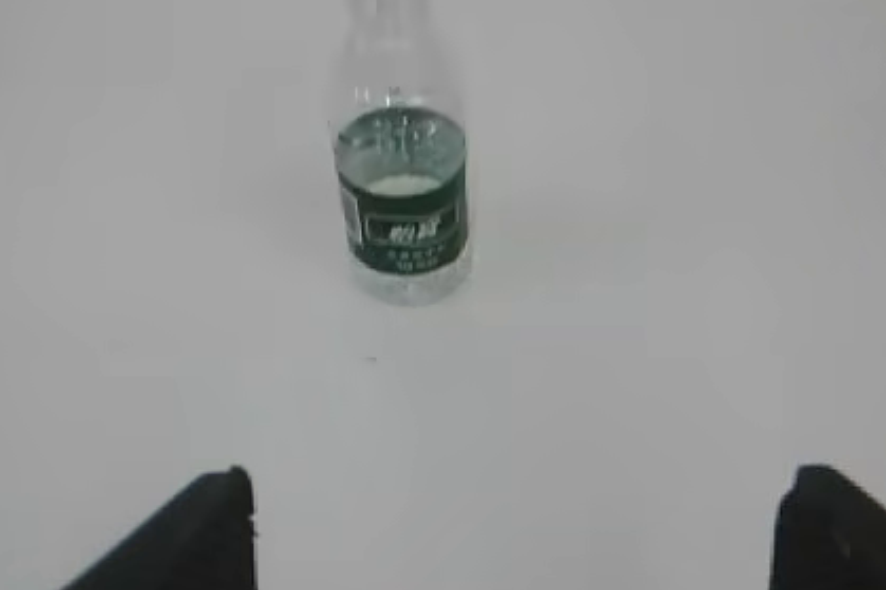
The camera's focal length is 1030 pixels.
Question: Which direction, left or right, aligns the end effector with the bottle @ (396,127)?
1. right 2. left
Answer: 2.

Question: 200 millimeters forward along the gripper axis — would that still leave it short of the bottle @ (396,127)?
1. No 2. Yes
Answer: 2.

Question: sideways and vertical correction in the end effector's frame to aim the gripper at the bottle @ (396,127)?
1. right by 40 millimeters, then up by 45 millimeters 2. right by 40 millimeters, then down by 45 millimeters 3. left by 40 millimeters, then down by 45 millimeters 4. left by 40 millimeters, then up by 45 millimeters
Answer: 3.

